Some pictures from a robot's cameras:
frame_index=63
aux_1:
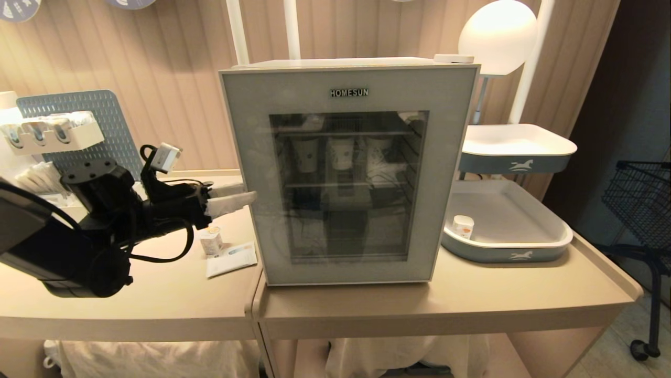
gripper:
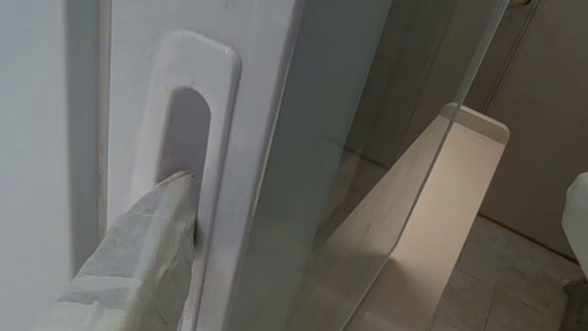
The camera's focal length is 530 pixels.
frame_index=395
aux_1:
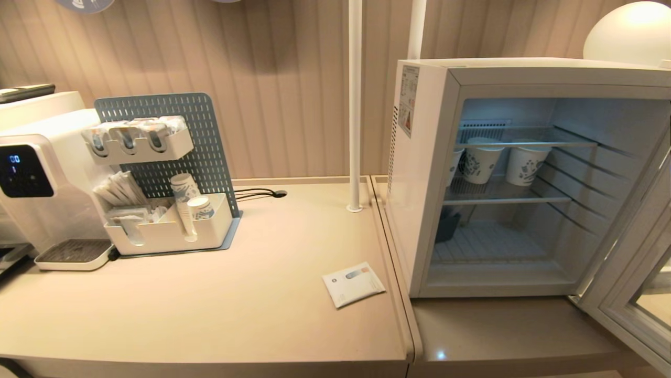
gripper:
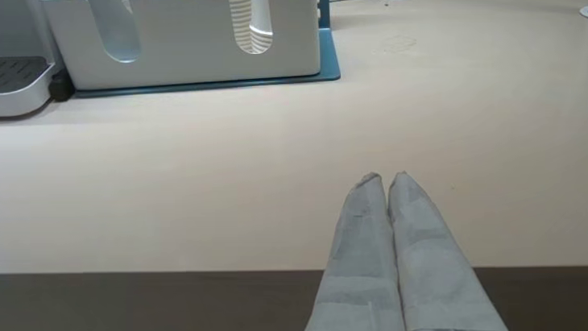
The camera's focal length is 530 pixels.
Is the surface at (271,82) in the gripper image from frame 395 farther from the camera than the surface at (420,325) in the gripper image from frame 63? Yes.
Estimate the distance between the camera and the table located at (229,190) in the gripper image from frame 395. 17.5 inches.
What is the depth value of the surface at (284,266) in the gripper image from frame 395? 14.4 inches.
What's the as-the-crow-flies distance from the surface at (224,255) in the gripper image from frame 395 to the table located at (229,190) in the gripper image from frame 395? 3.1 inches.
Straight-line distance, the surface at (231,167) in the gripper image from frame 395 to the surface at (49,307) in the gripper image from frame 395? 7.1 inches.
